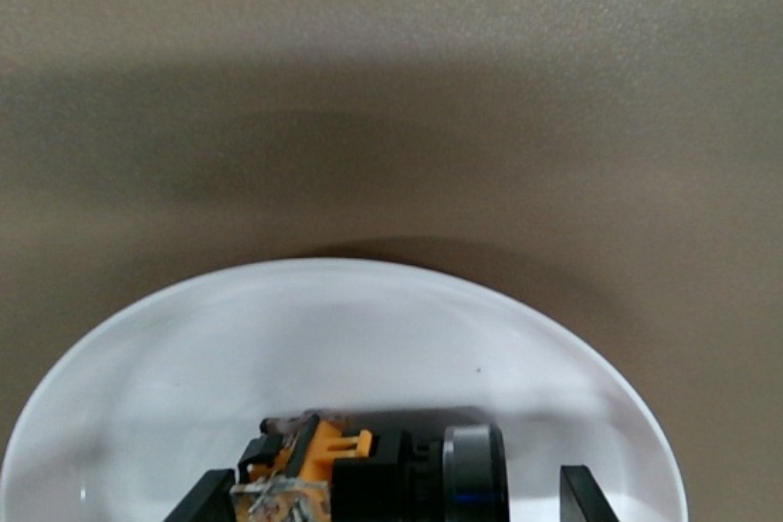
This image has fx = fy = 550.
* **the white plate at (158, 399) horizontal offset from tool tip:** 0.066m left
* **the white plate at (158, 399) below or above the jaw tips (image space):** above
